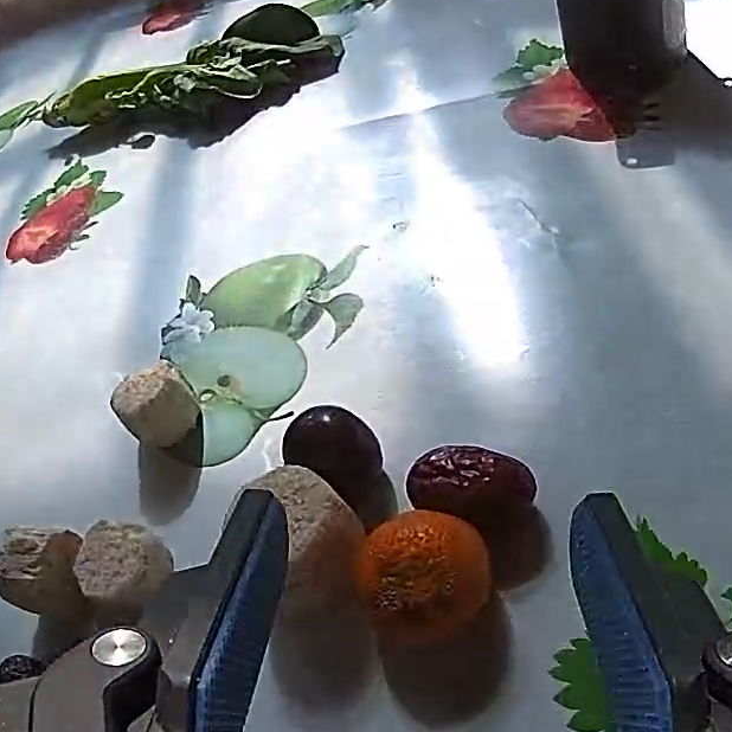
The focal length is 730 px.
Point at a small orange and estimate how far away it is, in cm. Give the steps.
Pixel: (424, 573)
Edges: (364, 602), (487, 547)
Size in the image = √((487 − 364)² + (602 − 547)²) = 135 px
Real size ≈ 3.0 cm
Depth = focal length × real size ÷ size in the image = 730 × 3.0 ÷ 135 = 16.2 cm
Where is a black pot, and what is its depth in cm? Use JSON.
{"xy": [620, 5], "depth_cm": 26.8}
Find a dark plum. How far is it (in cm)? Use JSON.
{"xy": [332, 443], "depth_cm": 18.5}
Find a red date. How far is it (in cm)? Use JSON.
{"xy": [474, 481], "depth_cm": 17.0}
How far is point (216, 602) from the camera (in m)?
0.08
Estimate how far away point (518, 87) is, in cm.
31.3
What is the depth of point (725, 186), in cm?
24.0
